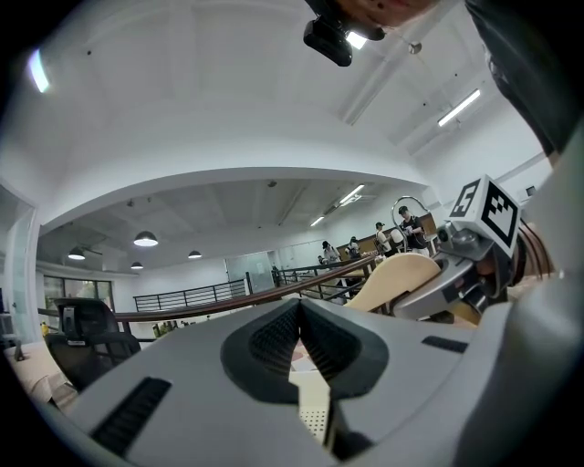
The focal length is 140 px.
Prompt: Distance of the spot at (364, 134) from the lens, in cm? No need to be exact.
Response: 230 cm

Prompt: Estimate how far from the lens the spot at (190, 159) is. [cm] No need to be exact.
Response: 109 cm

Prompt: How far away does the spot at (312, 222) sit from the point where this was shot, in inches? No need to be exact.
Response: 244 in

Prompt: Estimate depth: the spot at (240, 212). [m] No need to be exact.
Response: 4.75 m

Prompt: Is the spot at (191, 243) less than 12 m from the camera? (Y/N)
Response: Y

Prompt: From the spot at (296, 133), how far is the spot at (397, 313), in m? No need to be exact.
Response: 2.12 m

